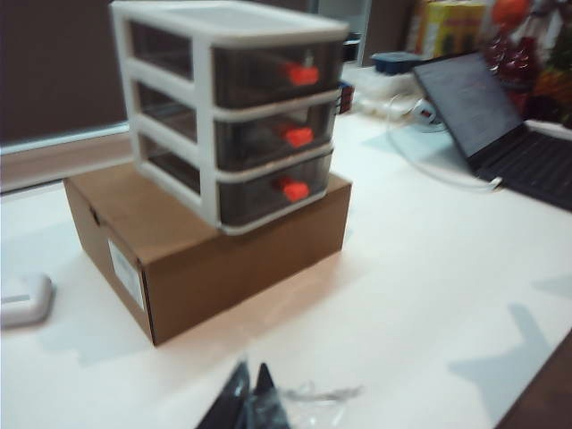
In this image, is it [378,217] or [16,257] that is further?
[378,217]

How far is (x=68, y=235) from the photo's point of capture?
1.561ft

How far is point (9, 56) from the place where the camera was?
0.557 metres

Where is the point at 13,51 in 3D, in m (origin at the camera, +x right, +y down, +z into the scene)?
(-0.385, -0.226, 0.558)

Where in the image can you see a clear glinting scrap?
[313, 395]

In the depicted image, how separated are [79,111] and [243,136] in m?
0.468

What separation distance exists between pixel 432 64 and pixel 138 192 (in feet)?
1.927

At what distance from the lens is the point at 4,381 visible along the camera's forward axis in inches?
12.30

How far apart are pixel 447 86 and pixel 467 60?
138 millimetres

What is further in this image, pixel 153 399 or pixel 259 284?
pixel 259 284

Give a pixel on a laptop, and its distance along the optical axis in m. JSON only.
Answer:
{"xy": [500, 125], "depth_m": 0.795}

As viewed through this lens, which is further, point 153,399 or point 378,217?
point 378,217

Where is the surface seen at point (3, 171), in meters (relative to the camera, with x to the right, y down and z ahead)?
(-0.418, -0.064, 0.586)

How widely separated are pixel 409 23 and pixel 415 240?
837mm

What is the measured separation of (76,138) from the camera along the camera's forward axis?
0.645 meters

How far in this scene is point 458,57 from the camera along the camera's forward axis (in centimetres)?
80.9

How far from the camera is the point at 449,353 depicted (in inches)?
14.22

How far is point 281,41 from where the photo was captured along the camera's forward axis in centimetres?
29.1

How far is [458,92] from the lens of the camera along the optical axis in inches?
29.70

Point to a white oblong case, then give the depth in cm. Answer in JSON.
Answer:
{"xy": [22, 299], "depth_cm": 35.6}
